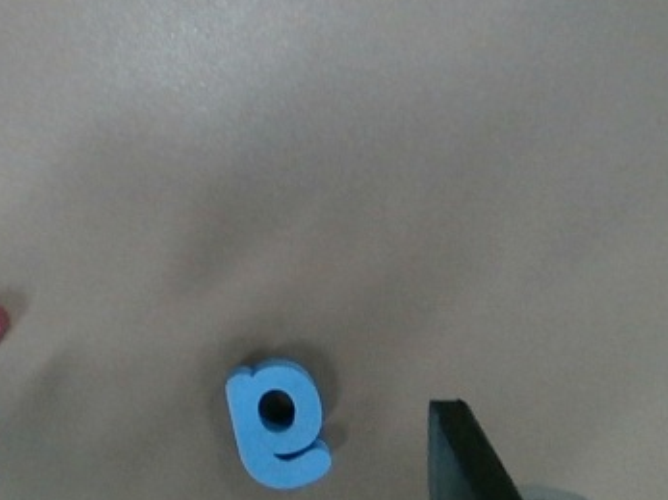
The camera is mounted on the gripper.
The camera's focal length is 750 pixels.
sideways move to the small blue foam letter located at (276,399): right: 1.5 cm
the small blue foam letter located at (276,399) forward offset from the jaw tips along the gripper's axis: 3.6 cm
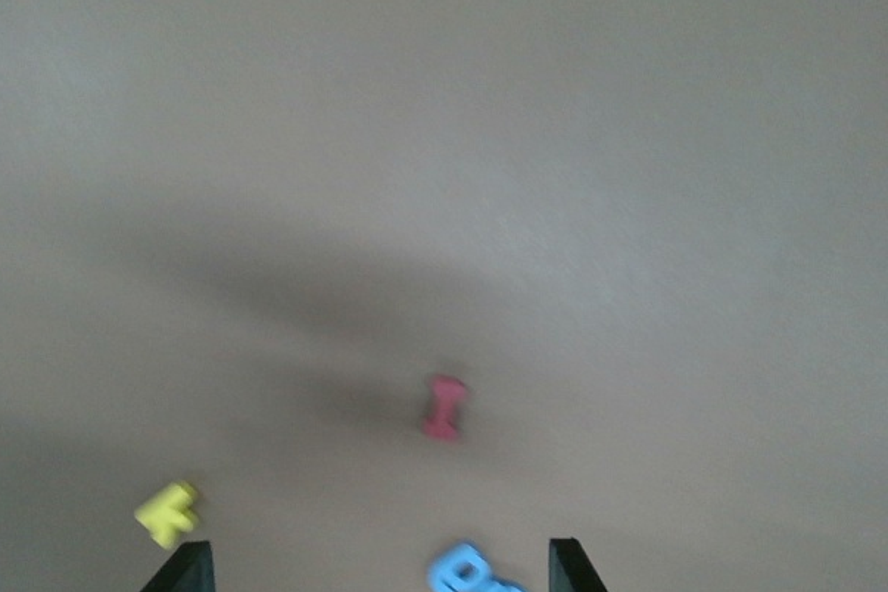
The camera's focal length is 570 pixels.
sideways move to the blue letter located at (461,570): right: 3.5 cm
the blue letter located at (461,570) forward offset from the jaw tips along the gripper's axis: 14.4 cm
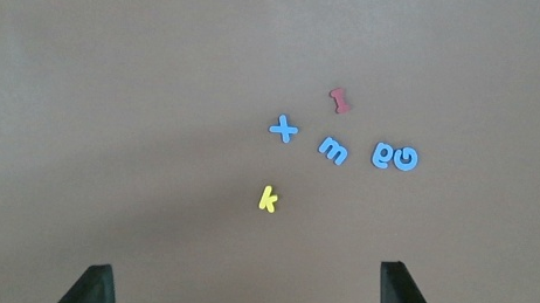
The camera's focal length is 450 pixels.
sideways move to the blue letter located at (331,146): right: 8.6 cm
the blue letter located at (331,146) forward offset from the jaw tips along the gripper's axis: 43.7 cm
